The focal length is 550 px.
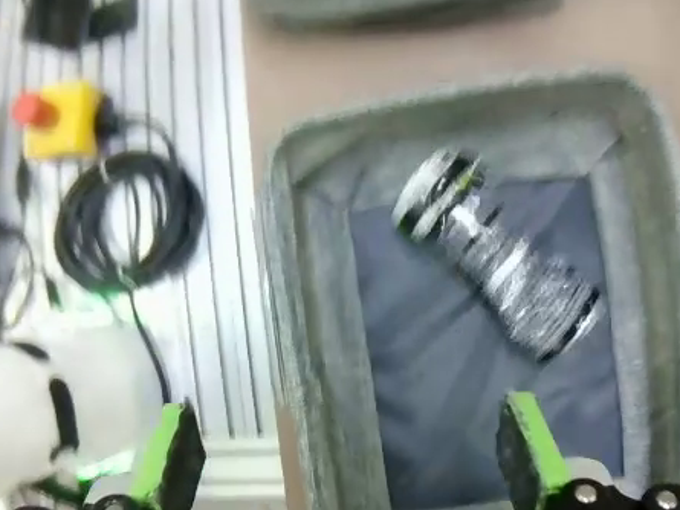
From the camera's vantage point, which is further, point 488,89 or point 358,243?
point 358,243

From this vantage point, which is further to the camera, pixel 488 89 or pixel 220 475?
pixel 220 475

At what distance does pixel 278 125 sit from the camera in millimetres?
384

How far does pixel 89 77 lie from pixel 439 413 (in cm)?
52.5

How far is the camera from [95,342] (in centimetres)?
47.7

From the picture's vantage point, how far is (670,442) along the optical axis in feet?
0.93

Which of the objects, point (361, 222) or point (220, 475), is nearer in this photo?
point (361, 222)

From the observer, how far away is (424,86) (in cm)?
36.6

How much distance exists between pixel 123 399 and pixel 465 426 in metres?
0.31

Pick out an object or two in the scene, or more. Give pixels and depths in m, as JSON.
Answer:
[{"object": "yellow emergency-stop box", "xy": [61, 119], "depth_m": 0.513}]

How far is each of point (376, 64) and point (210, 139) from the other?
0.23 metres

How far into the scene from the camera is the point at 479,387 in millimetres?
344

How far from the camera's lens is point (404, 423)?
0.35m

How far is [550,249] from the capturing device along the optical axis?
34.1 centimetres

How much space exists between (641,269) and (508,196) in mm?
99

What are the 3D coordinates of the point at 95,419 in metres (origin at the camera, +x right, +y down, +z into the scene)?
(-0.208, 0.139, 0.427)

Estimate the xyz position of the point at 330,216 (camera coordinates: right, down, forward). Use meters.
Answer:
(-0.006, -0.026, 0.364)

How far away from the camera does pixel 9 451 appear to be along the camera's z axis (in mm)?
318
